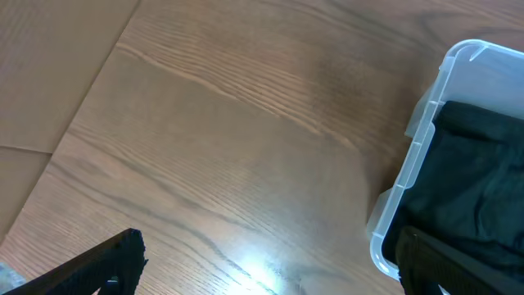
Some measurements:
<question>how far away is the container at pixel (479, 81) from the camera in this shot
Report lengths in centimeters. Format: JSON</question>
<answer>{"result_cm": 35.0}</answer>
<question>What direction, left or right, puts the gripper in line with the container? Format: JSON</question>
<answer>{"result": "right"}</answer>
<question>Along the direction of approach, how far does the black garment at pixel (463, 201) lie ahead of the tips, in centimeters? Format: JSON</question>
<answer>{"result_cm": 20.3}</answer>
